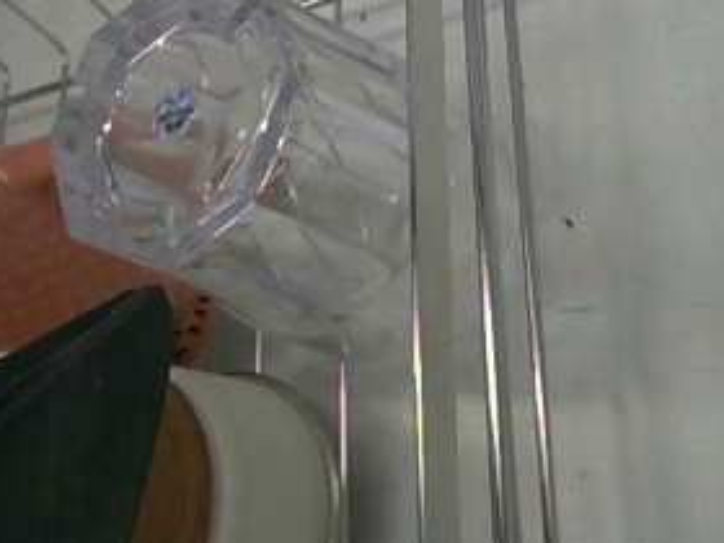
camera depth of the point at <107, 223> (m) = 0.218
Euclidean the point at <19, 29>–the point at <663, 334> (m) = 0.316
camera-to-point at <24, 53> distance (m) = 0.441
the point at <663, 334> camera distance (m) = 0.263
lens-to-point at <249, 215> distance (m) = 0.207
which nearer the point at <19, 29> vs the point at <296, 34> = point at <296, 34>
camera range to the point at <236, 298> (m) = 0.232
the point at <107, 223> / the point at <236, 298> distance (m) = 0.033
